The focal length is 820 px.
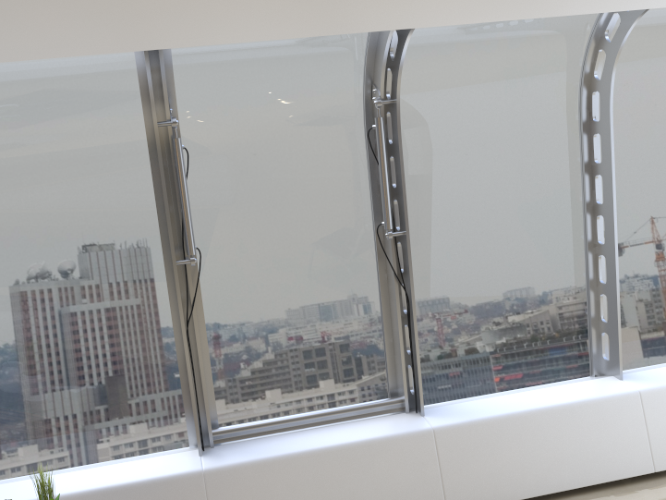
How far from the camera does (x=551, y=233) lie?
238 inches

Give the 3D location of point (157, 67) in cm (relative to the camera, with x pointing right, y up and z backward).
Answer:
(-107, 112, -503)

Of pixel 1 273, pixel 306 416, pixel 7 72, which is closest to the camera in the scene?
pixel 7 72

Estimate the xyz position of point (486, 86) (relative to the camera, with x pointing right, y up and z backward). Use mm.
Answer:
(1070, 1140, -5729)

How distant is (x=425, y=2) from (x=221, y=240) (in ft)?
7.21

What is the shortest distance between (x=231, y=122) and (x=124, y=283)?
4.20ft

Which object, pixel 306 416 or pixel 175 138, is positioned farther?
pixel 306 416

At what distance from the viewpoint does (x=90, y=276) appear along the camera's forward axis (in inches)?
212

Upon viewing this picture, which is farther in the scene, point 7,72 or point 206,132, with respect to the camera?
point 206,132

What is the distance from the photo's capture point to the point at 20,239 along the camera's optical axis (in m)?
5.26

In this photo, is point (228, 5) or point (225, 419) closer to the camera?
point (228, 5)

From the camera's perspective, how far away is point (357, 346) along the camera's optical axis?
19.2ft

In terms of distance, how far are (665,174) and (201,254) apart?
3502 millimetres

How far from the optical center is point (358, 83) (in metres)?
5.50

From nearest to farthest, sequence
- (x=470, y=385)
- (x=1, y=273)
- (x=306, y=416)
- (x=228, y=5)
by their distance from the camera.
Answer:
(x=228, y=5), (x=1, y=273), (x=306, y=416), (x=470, y=385)

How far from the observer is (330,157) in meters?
5.61

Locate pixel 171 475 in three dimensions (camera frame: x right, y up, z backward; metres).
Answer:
(-1.02, -1.42, -5.15)

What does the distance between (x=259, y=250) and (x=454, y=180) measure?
57.8 inches

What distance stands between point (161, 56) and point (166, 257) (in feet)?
4.45

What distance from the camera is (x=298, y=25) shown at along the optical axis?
4184 millimetres

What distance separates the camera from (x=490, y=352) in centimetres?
607

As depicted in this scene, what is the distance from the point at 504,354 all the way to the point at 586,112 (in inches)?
73.4

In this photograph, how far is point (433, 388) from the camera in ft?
19.7
